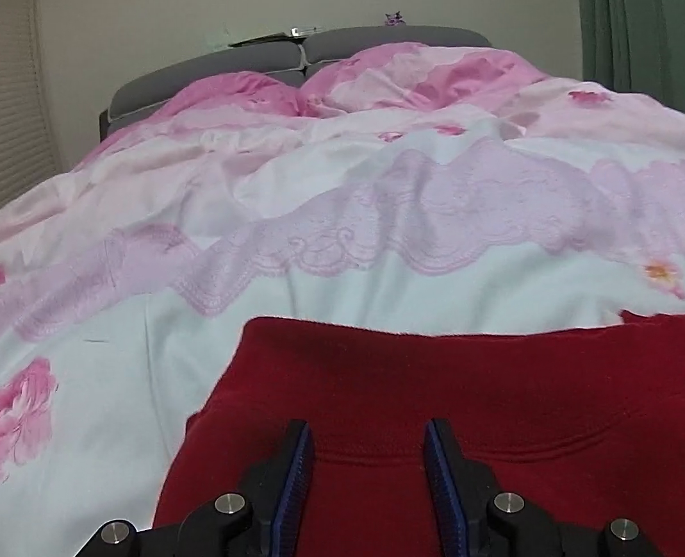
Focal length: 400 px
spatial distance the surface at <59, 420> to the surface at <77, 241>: 26 cm
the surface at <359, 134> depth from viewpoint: 43 cm
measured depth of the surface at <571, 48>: 171 cm
